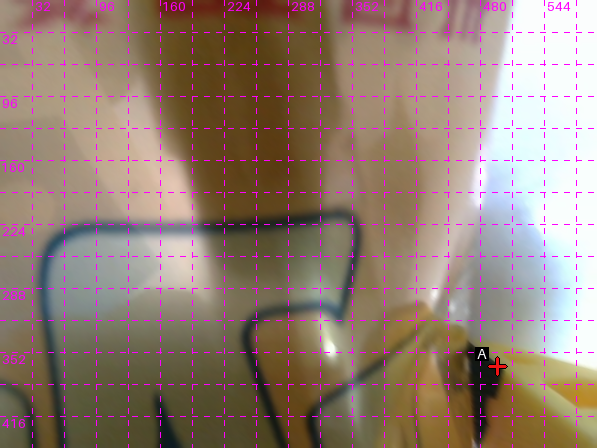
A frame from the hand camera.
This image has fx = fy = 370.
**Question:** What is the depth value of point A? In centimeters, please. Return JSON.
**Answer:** {"result_cm": 8}

